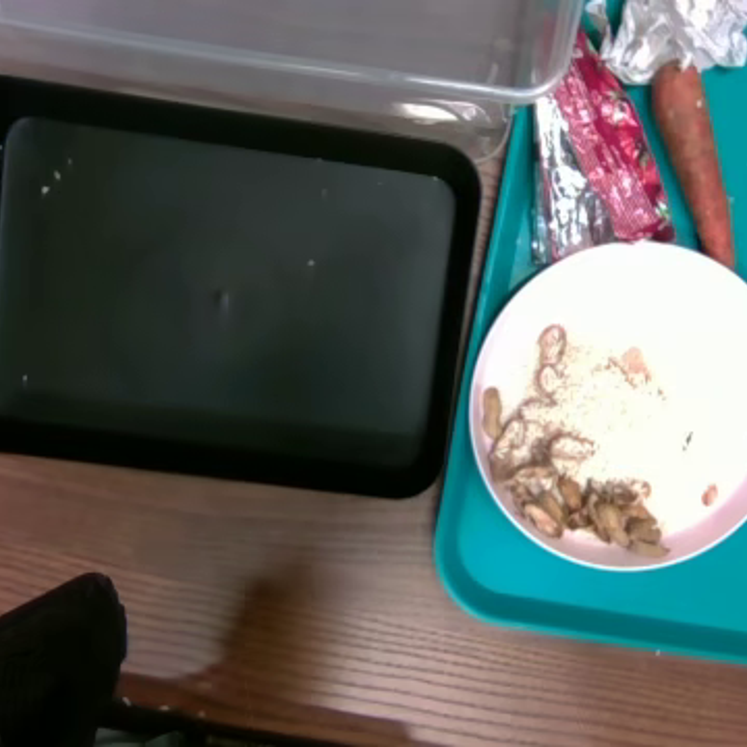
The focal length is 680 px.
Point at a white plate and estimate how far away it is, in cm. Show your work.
Pixel: (644, 297)
Opposite edges: (632, 245), (632, 569)
Span in pixels = 569 - 245 = 324 px
True span ≈ 18.4 cm
Depth = focal length · true span / span in pixels = 680 · 18.4 / 324 = 38.6 cm
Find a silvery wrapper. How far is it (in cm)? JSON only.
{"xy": [685, 32], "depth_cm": 34.9}
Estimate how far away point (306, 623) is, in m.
0.400
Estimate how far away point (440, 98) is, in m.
0.298
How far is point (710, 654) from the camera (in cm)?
41.0
